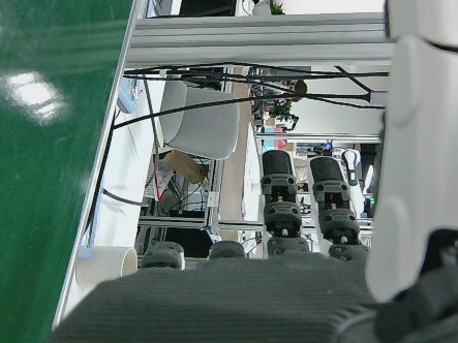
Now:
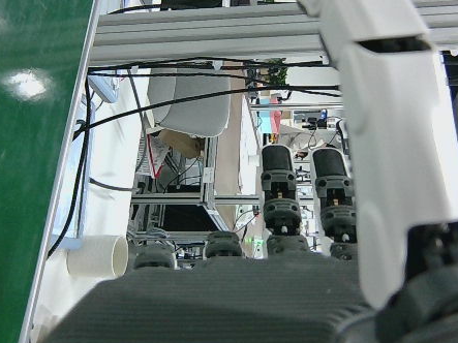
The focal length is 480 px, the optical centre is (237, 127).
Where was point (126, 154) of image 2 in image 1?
[137, 170]
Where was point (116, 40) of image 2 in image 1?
[147, 43]
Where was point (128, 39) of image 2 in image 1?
[159, 42]
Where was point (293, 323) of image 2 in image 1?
on the gripper
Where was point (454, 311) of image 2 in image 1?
on the gripper
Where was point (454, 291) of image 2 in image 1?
on the gripper
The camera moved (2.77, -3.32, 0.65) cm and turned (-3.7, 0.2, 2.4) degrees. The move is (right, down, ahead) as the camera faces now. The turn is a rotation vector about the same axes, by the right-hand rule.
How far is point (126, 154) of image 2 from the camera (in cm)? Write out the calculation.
Same point in image 1: (137, 170)
Lens distortion: small
Corrected for the turn = (137, 170) rotated by (3.7, -0.2, -2.4) degrees = (137, 143)
Shift in x = 137 - 126 = 11 px
Pixels from centre = 137 - 237 = -100 px
Depth = (focal length * move right - pixels from centre * move ahead) / shift = (480 * 2.77 - (-100) * 0.65) / 11 = (1329.6 - (-65)) / 11 = 1394.6 / 11 = 126.8 cm
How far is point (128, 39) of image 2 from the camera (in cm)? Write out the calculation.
Same point in image 1: (159, 42)
Lens distortion: small
Corrected for the turn = (159, 42) rotated by (3.7, -0.2, -2.4) degrees = (152, 13)
Shift in y = 13 - 39 = -26 px
Pixels from centre = 13 - 127 = -114 px
Depth = (focal length * move down - pixels from centre * move ahead) / shift = (480 * (-3.32) - (-114) * 0.65) / (-26) = (-1593.6 - (-74.1)) / (-26) = -1519.5 / (-26) = 58.4 cm
